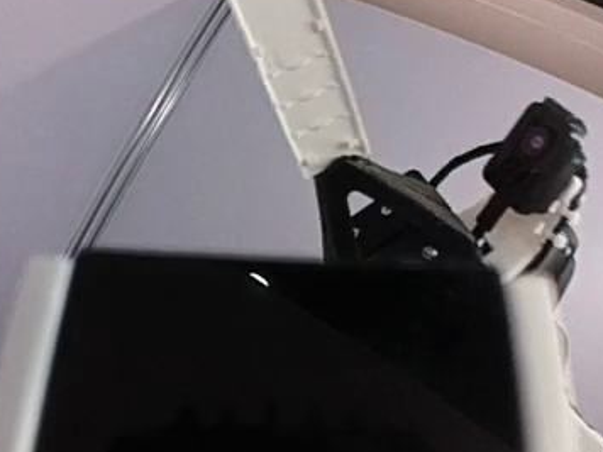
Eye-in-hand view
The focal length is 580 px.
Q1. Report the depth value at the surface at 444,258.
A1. The surface at 444,258 sits about 25.5 centimeters away.

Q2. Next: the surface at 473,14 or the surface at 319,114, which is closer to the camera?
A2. Should be the surface at 319,114.

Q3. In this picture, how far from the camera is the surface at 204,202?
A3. 92.7 centimeters, roughly.

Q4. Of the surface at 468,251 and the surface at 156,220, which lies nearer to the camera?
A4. The surface at 468,251 is the nearer one.

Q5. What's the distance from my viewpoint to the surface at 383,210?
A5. Around 26.2 centimeters.

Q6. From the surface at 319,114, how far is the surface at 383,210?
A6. Close to 6.5 centimeters.

